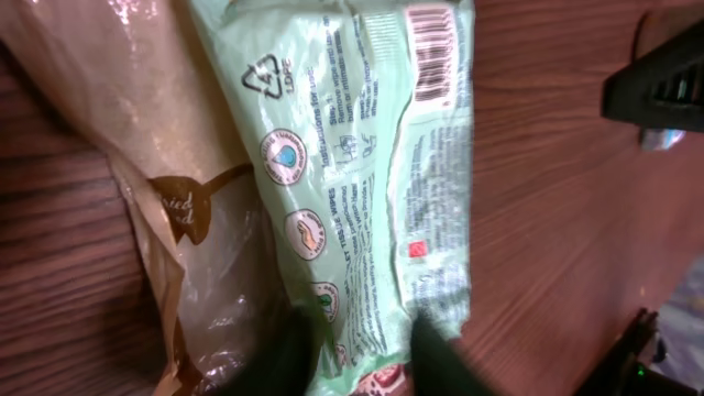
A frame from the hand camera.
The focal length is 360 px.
How far apart sideways are the gripper tips and the brown Pantree pouch, and in what direction, in mm? Roughly is fine. Use signs: + is right.
Answer:
-54
How far is the pale green packet in front of your fingers, counting only the gripper's forward direction, in mm? Roughly is fine.
Answer:
15
Compute the depth of the brown Pantree pouch in camera coordinates. Give it in mm. Roughly is fine.
Answer:
81
What left/right and up/down correction puts the pale green packet dead ahead of the jaws, in mm? Roughly is fine. Count right and up as positive.
Answer:
-1, 63
